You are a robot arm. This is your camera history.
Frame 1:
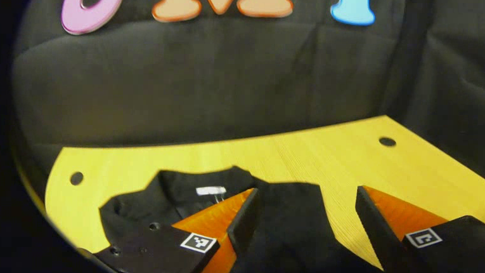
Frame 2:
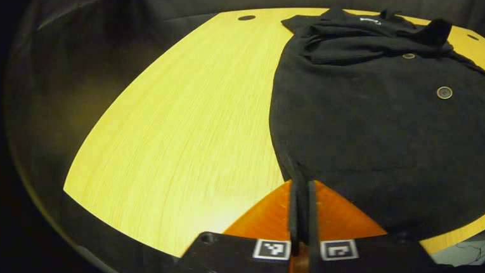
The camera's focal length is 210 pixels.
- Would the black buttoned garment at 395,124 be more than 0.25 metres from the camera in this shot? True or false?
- False.
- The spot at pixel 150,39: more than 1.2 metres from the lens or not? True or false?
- False.
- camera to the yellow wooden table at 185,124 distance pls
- About 0.213 metres.
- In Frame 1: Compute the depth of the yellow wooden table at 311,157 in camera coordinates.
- About 0.436 metres.
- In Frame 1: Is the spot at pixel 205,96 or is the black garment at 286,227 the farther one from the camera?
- The spot at pixel 205,96.
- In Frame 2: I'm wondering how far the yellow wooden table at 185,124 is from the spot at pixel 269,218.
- About 0.150 metres.
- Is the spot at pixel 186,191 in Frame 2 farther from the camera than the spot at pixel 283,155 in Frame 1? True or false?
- False.
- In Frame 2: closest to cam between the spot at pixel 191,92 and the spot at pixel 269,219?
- The spot at pixel 269,219.
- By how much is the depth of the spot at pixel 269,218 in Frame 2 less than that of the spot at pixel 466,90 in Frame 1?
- 0.186 metres.
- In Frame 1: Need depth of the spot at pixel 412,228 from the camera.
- About 0.062 metres.
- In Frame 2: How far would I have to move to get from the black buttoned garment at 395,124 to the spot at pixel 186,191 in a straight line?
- About 0.199 metres.
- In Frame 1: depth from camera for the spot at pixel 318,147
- About 0.466 metres.
